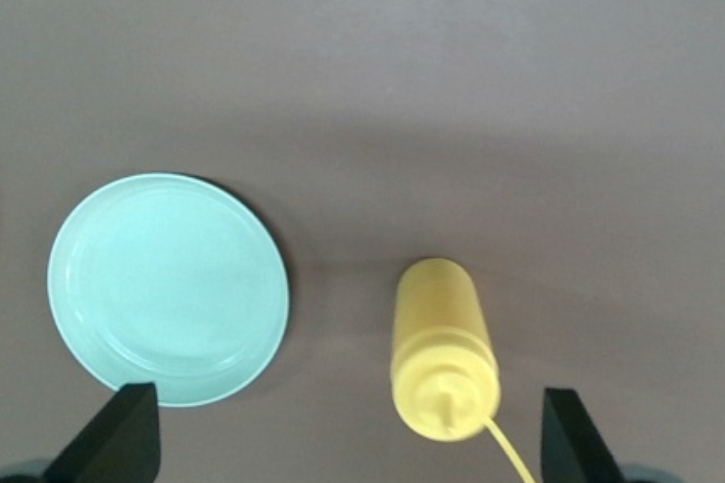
**Is the bottle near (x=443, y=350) on the left or right of the gripper as seen in the photo?**
right

**How far must I push the gripper forward so the fingertips line up with the bottle? I need it in millimeters. Number only.**
206

